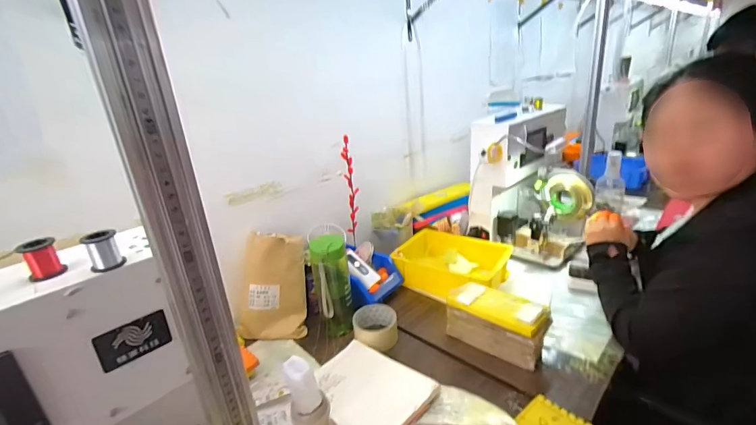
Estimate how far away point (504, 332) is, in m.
0.643
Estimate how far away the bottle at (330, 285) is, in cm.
72.3
